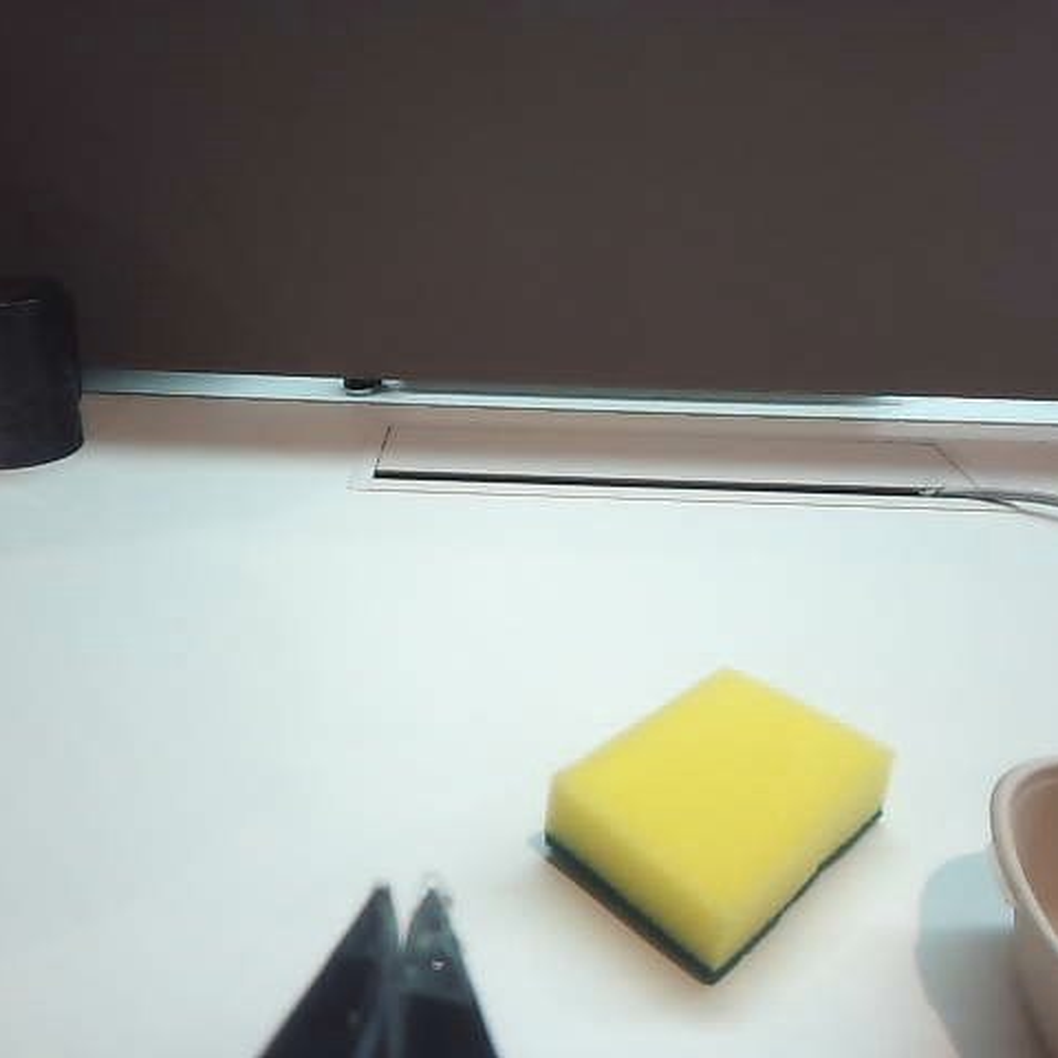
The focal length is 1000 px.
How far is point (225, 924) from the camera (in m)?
0.302
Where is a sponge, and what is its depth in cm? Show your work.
Pixel: (699, 821)
Opposite edges: (637, 723), (804, 887)
Apparent size = sqrt((804 - 637)^2 + (887 - 723)^2) = 234 px
Actual size ≈ 7.2 cm
Depth = focal length * actual size / apparent size = 1000 * 7.2 / 234 = 30.8 cm
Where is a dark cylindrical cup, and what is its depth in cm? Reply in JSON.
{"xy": [5, 331], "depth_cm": 57.9}
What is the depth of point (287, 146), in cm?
65.0
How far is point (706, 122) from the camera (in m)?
0.634
